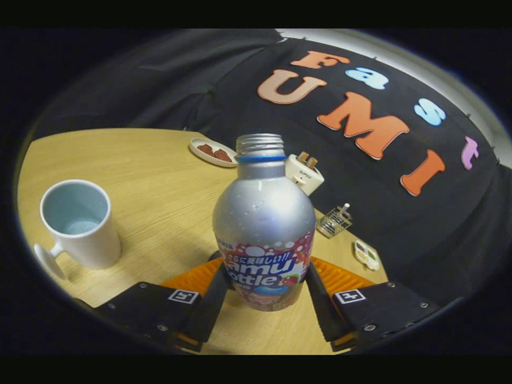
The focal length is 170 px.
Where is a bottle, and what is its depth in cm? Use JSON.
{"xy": [263, 224], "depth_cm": 8.5}
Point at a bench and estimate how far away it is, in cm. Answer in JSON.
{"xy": [152, 176], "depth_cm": 32.0}
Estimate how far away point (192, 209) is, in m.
0.33
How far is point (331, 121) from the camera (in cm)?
61.5
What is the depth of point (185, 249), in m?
0.24
